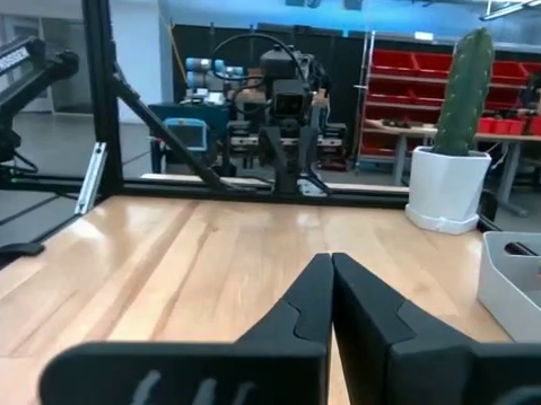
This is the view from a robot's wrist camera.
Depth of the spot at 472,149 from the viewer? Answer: 62 cm
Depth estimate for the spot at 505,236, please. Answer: 43 cm
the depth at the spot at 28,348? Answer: 34 cm
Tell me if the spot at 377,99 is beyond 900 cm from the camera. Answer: no
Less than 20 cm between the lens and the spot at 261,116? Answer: no
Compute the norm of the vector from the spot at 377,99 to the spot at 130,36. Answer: 307 cm
